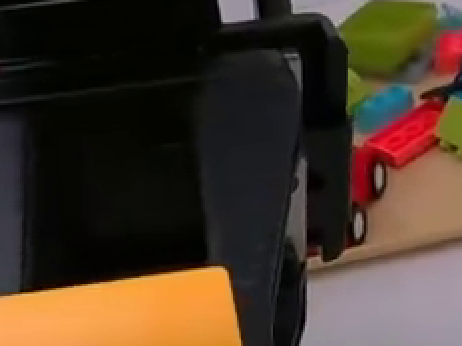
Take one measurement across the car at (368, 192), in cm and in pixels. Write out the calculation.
Physical size ≈ 5.9 cm
Opposite edges: (367, 238), (370, 148)
Apparent size = √((370 − 367)² + (238 − 148)²) = 90 px
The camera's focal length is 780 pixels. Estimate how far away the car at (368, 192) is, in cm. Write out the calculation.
Depth = focal length × physical size / apparent size = 780 × 5.9 / 90 = 51.1 cm
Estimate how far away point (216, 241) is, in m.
0.13
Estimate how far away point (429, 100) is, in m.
0.56
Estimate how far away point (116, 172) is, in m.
0.16
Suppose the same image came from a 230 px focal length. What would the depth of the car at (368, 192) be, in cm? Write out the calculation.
Depth = focal length × physical size / apparent size = 230 × 5.9 / 90 = 15.1 cm
